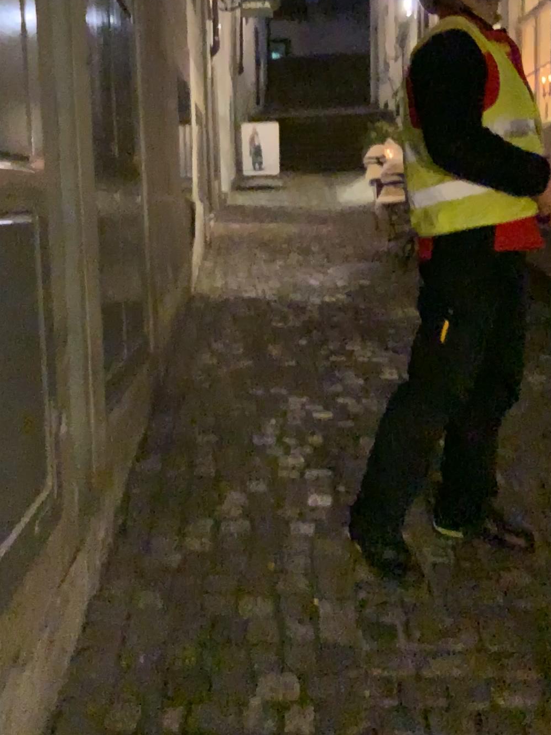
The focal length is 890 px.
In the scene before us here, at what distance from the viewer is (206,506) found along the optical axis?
2.88 meters

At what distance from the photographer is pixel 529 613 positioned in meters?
2.31

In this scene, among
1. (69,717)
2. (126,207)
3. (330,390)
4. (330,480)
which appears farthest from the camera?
(330,390)

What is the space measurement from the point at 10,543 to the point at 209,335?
317 centimetres

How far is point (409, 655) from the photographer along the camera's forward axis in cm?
212

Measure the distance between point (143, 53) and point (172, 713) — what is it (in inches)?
112

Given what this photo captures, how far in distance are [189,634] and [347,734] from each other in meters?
0.48

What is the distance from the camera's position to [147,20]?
153 inches

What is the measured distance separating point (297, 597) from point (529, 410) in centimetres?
176

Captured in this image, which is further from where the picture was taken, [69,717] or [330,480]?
[330,480]

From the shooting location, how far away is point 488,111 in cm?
227

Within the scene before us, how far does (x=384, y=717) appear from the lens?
1922 millimetres

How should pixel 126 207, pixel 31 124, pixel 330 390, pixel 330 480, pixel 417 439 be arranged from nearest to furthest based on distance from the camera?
pixel 31 124
pixel 417 439
pixel 330 480
pixel 126 207
pixel 330 390

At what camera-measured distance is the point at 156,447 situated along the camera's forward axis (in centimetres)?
334

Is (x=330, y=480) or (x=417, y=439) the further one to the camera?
(x=330, y=480)

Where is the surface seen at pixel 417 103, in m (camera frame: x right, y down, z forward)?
(0.36, -0.66, 2.20)

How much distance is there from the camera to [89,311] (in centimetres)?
237

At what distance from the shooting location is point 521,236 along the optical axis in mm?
2387

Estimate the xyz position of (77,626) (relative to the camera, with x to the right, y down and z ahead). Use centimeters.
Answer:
(-46, 60, 211)

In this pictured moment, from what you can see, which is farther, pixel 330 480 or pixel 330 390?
pixel 330 390

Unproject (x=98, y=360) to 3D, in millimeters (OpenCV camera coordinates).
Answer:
(-508, -19, 2527)

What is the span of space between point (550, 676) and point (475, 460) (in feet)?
2.58

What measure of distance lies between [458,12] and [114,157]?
1706 mm
